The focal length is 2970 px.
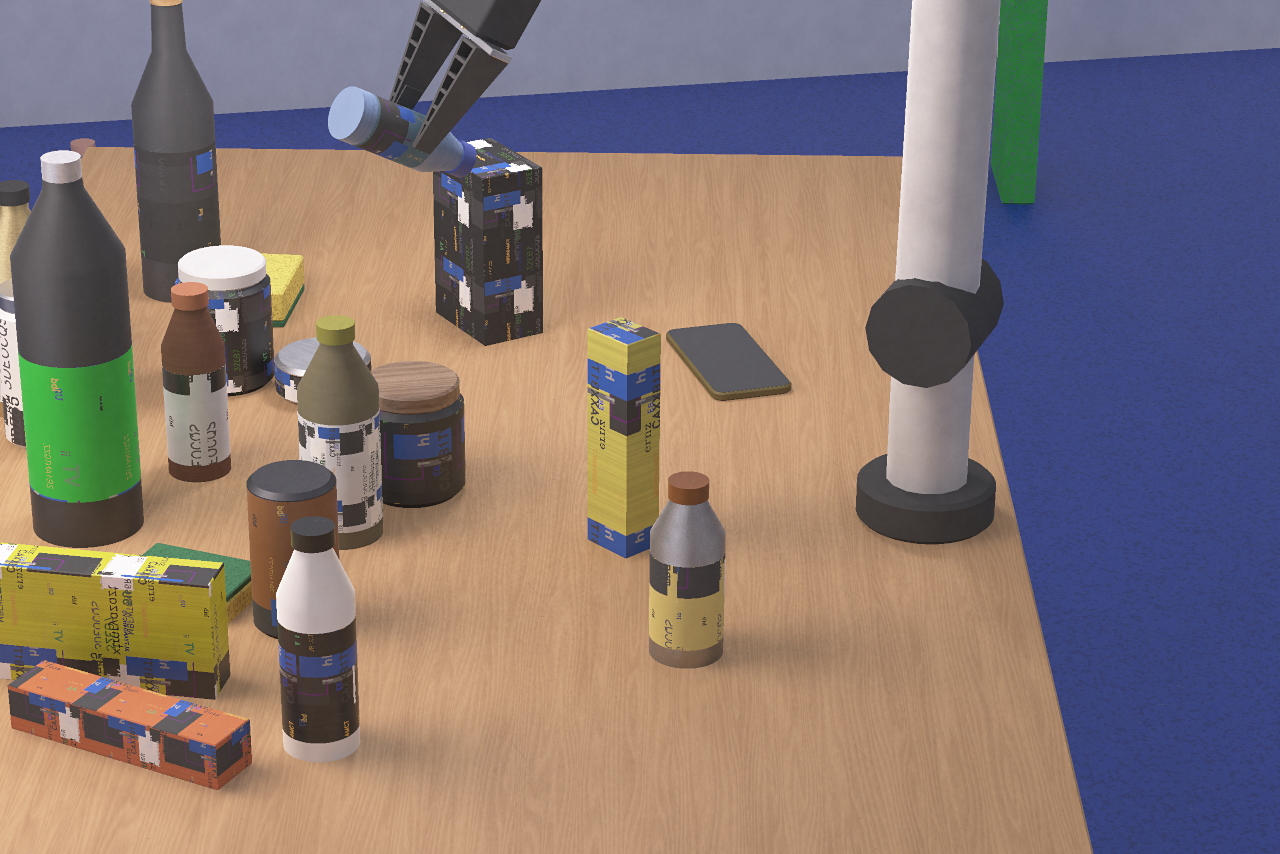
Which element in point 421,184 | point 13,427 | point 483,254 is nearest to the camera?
point 13,427

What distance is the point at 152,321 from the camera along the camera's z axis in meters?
2.77

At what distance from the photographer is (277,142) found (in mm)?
5830

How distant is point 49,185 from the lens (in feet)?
7.40

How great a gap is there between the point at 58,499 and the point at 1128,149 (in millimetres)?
3822

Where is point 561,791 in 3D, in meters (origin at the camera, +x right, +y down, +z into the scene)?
(-0.053, 0.248, 2.022)

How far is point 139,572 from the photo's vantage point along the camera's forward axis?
2.11m

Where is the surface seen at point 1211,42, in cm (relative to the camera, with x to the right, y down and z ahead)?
(123.4, -83.0, 640.9)

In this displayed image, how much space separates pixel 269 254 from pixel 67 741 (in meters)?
0.86

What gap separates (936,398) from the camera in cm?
233.5

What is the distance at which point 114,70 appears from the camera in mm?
5902

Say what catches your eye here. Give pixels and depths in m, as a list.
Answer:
- jar [237,310]: 2.582 m

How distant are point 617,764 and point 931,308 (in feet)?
1.53

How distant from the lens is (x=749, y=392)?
2621 mm

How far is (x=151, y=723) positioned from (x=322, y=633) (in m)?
0.14

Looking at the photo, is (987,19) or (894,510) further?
(894,510)

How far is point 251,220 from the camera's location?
9.906 ft

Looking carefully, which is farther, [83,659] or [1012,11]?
[1012,11]
